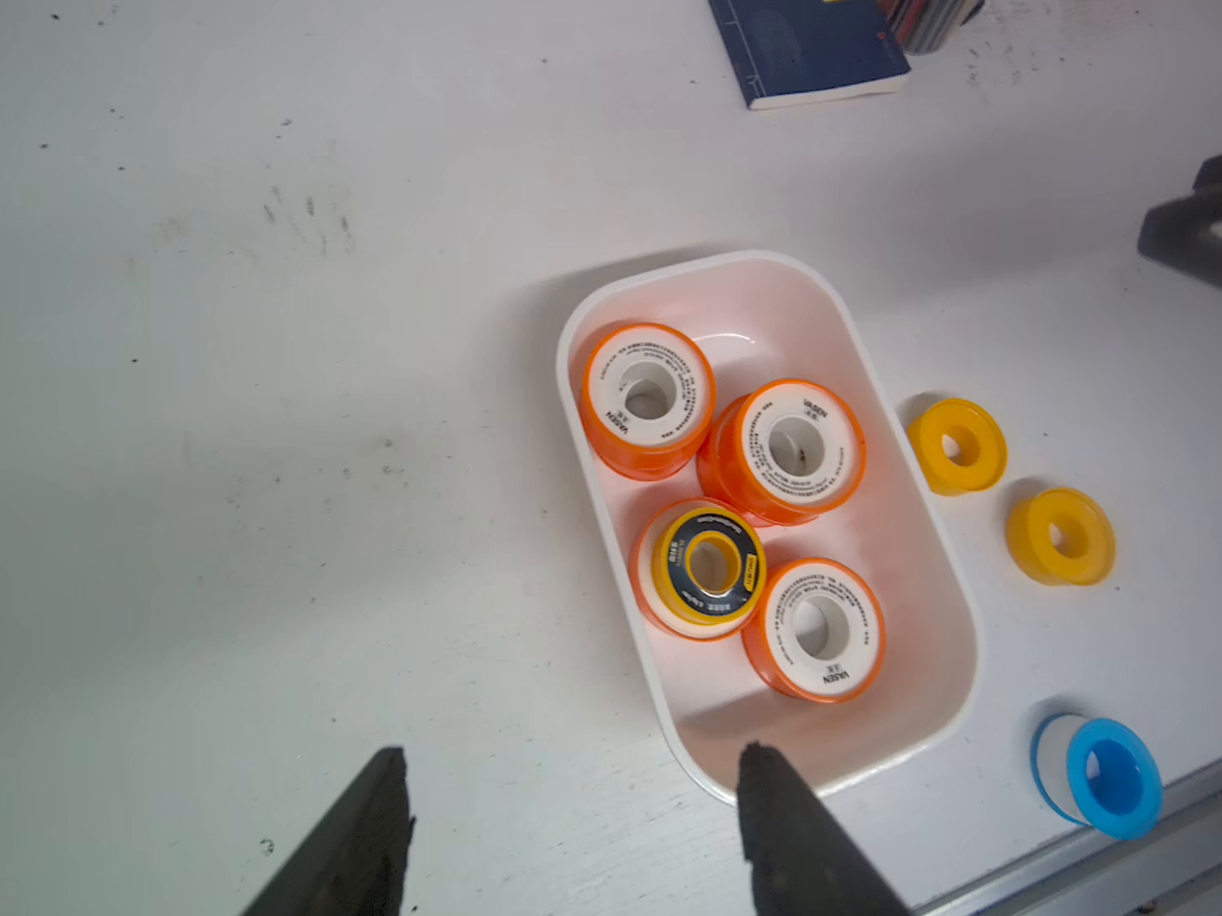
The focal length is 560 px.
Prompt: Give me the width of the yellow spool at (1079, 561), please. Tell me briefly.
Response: It's about 6.4 centimeters across.

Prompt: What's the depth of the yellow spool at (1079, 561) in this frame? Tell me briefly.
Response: About 32.8 centimeters from the camera.

